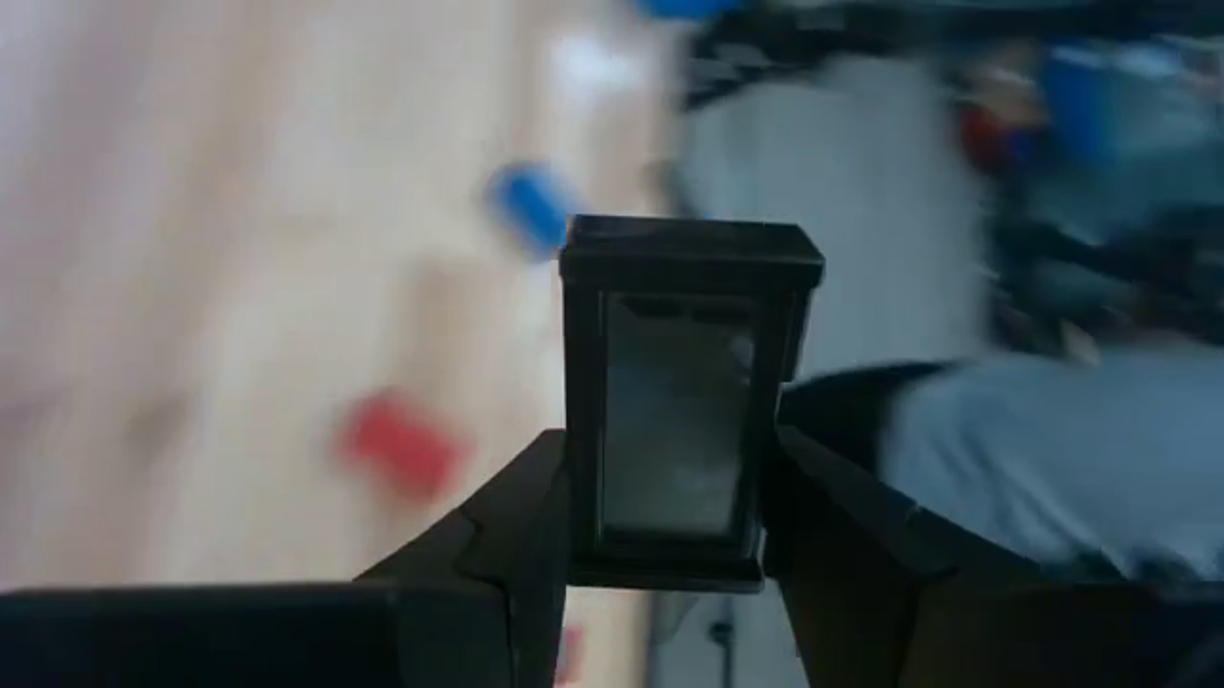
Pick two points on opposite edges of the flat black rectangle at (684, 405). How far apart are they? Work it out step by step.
Actual span ≈ 3.2 cm
Edge pixels: (566, 400), (776, 409)
Apparent span = √((776 − 566)² + (409 − 400)²) = 210 px
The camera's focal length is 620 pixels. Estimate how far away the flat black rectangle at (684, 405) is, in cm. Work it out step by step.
Depth = focal length × actual span / apparent span = 620 × 3.2 / 210 = 9.4 cm
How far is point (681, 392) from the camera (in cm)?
9.3
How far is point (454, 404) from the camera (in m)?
0.366
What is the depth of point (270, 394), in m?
0.290
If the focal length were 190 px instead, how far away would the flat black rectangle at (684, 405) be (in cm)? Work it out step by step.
Depth = focal length × actual span / apparent span = 190 × 3.2 / 210 = 2.9 cm
